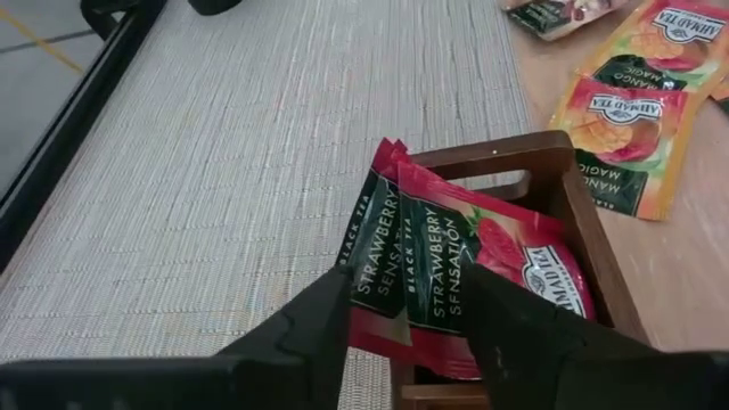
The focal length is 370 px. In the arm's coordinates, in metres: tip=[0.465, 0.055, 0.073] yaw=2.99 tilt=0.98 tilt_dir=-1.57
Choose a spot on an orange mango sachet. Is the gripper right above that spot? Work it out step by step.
Orange mango sachet: at (621, 136)
Where the gripper would land: (401, 272)
Offset right in the picture ≈ 0.112 m
Offset up in the picture ≈ 0.095 m
Picture right, in the arm's axes = (cos(yaw), sin(yaw)) = (cos(2.99), sin(2.99)) = (-0.989, 0.151)
Picture up, in the arm's axes = (-sin(yaw), cos(yaw)) = (-0.151, -0.989)
Move = offset right × picture right + offset up × picture up = 0.112 × (-0.989, 0.151) + 0.095 × (-0.151, -0.989) = (-0.125, -0.077) m
Goal = tip + move = (0.465, 0.055) + (-0.125, -0.077) = (0.340, -0.022) m
Length of the move = √((-0.125)² + (-0.077)²) = 0.147 m
Lined up (within 0.02 m)? 0.147 ≥ 0.02, so no
